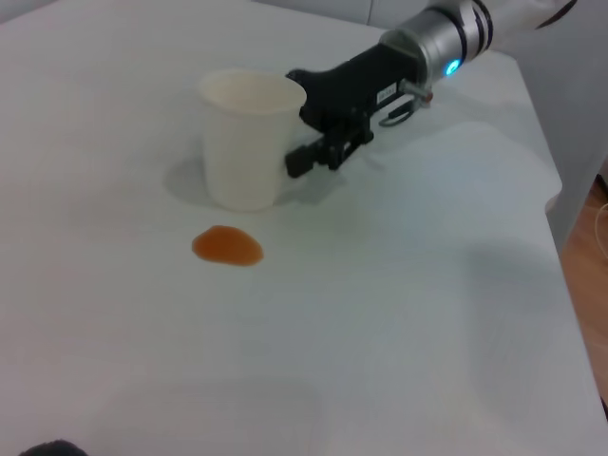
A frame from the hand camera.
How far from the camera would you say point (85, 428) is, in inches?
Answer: Point (85, 428) sits about 10.0 in away.
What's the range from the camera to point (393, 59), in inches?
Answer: 17.1 in, roughly.
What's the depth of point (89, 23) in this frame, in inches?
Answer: The depth is 26.1 in.
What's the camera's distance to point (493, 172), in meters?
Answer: The camera is 0.519 m from point (493, 172).
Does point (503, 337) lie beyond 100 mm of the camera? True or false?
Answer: True.
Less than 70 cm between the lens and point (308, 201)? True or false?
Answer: True.
